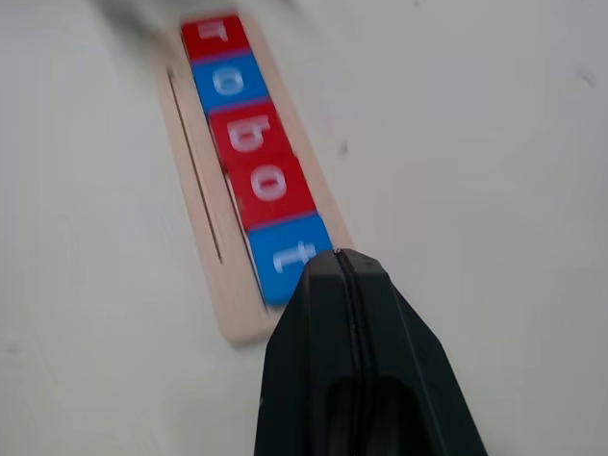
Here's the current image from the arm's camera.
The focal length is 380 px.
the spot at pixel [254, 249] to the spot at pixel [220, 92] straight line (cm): 9
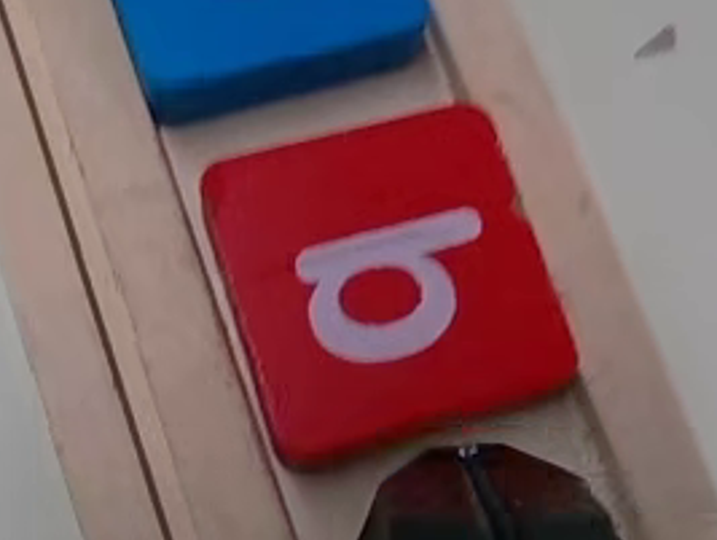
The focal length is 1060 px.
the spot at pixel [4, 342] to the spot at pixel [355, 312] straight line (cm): 4
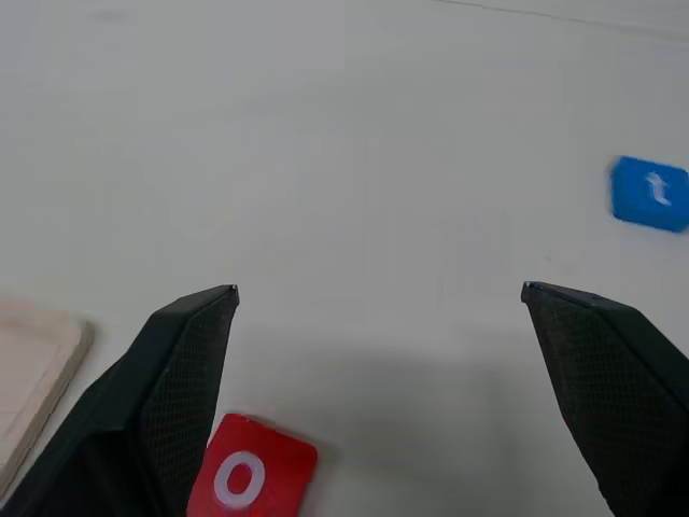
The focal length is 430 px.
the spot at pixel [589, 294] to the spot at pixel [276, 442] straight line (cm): 9
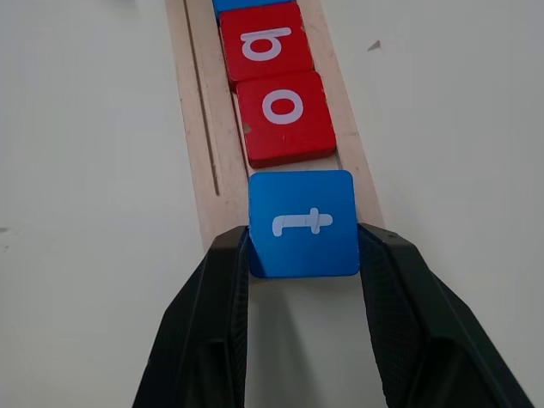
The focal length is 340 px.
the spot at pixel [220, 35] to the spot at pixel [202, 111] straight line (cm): 3
